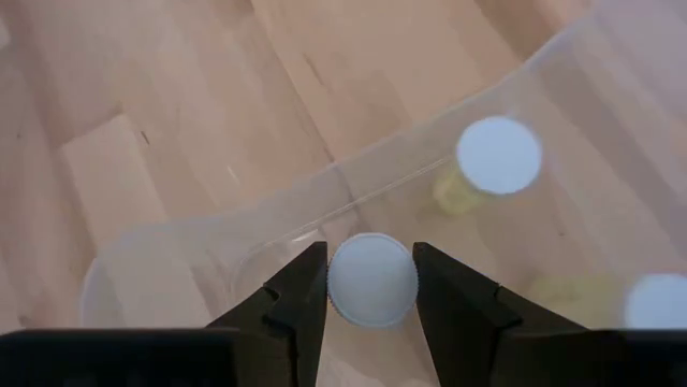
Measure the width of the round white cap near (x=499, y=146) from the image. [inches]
1.0 in.
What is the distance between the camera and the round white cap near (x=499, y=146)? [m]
0.109 m.
